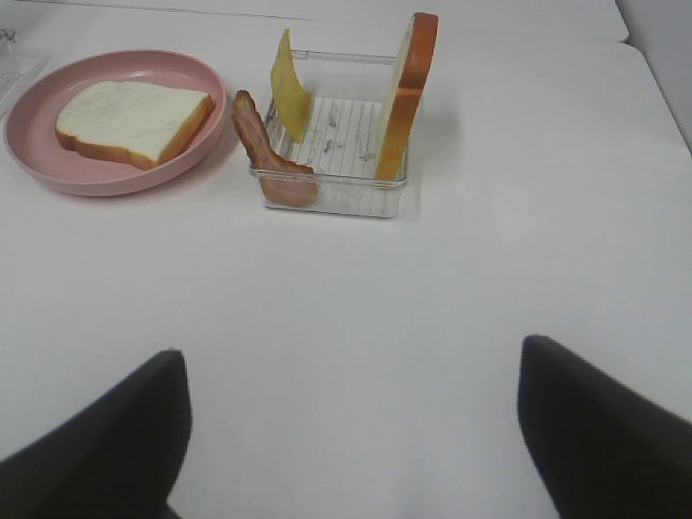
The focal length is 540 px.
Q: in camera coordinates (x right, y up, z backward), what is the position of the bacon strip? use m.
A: -0.044, 0.039, -0.463
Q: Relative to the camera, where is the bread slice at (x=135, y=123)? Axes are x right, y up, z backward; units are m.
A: -0.198, 0.109, -0.512
